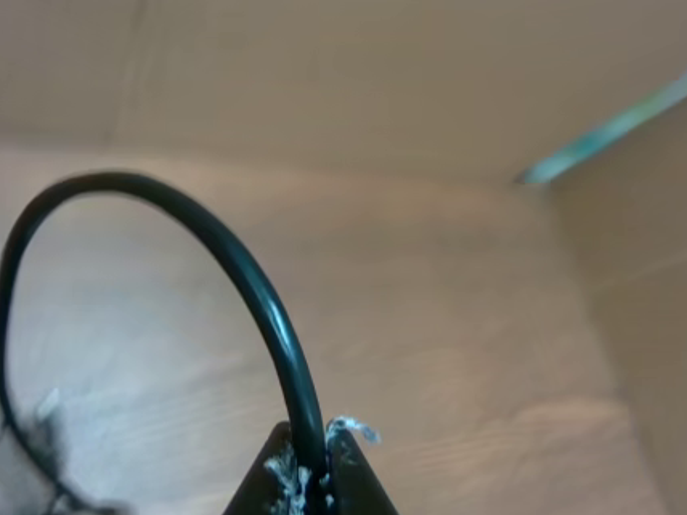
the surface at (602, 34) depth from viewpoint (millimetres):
605
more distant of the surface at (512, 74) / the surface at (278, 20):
surface at (512, 74)
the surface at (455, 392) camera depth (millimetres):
676
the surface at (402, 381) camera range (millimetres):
642
